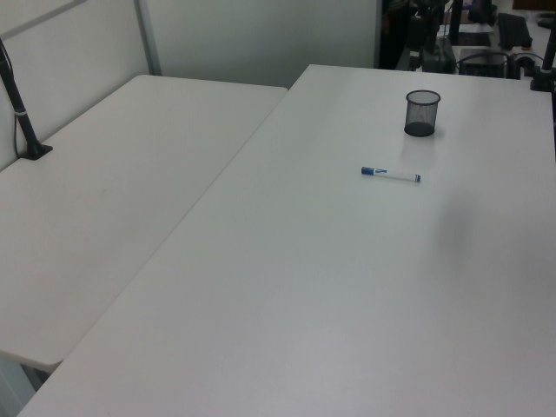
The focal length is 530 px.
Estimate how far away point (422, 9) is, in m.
0.971
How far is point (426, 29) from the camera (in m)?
1.001
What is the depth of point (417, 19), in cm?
95.8
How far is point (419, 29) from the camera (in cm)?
96.4
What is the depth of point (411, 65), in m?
1.026
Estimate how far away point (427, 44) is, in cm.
108.8
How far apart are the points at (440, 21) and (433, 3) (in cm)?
8.2
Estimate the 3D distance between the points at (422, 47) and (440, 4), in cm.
7.8
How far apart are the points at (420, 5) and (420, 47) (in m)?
0.075
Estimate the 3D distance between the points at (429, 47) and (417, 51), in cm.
10.5
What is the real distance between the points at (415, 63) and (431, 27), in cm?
7.0
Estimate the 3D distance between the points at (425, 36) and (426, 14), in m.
0.039
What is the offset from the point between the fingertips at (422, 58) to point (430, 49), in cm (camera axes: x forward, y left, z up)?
2.6, -2.3, 2.7
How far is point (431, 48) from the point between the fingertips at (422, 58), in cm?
4.4
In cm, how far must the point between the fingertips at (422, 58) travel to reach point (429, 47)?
4.4
